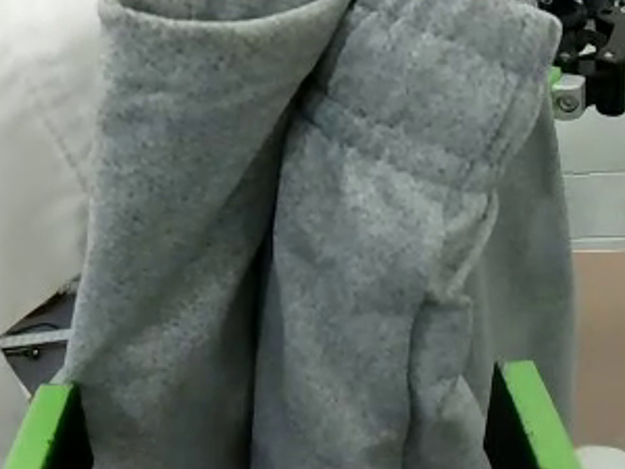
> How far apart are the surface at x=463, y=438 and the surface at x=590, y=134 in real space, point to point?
about 1.821 meters
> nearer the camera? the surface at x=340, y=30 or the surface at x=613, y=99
the surface at x=340, y=30
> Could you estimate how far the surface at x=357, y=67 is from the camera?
about 0.145 meters
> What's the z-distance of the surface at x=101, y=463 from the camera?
about 0.144 meters
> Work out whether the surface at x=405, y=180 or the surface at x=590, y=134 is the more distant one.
the surface at x=590, y=134
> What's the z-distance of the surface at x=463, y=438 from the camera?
about 0.160 meters
